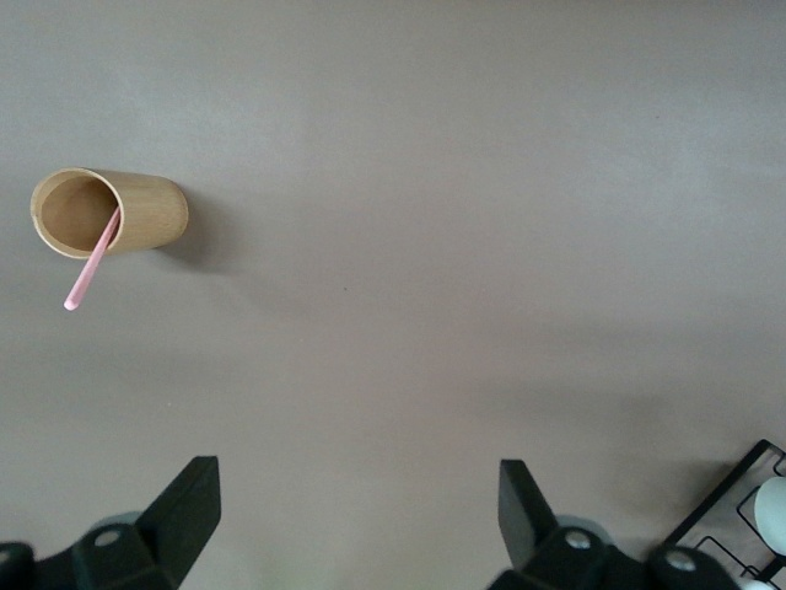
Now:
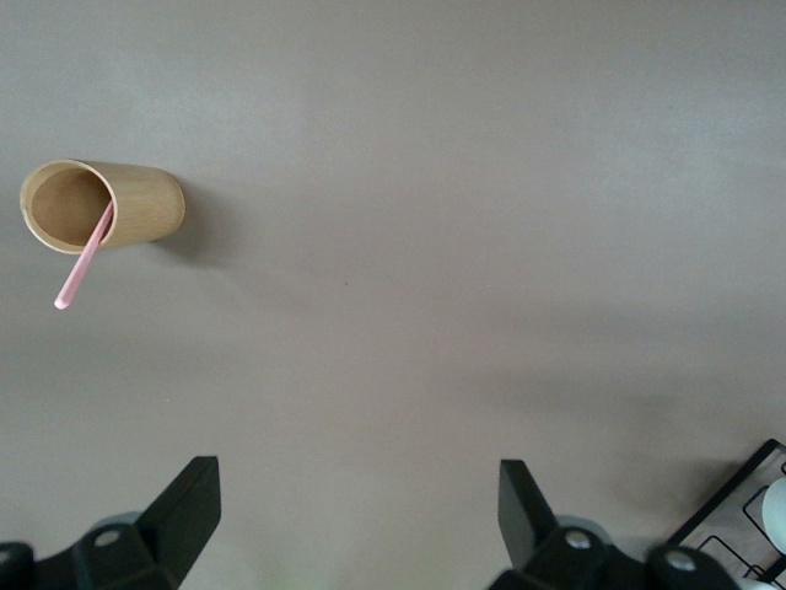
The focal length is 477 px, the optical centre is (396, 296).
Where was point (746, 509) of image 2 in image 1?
[739, 509]
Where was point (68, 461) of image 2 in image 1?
[71, 465]
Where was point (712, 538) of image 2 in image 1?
[708, 539]
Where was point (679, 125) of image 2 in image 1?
[667, 134]
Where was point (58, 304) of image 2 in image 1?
[67, 305]
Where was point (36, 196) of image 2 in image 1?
[45, 203]
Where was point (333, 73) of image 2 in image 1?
[332, 85]
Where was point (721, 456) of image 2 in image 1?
[714, 457]
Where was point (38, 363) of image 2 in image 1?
[43, 367]
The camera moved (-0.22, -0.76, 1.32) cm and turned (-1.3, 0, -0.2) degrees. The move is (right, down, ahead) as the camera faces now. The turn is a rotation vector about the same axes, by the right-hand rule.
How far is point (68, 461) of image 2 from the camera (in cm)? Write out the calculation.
In image 1: (71, 465)
Lens distortion: small
Without the rotation = (71, 465) rotated by (1.3, 0, 0.2) degrees = (73, 452)
Shift in y = 452 - 461 = -9 px, too small to triangulate
Depth ≈ 59.8 cm
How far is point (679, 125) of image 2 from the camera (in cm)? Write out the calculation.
In image 1: (667, 134)
Lens distortion: small
Without the rotation = (667, 134) rotated by (1.3, 0, 0.2) degrees = (670, 123)
Shift in x = 670 - 679 = -9 px, too small to triangulate
Depth ≈ 48.8 cm
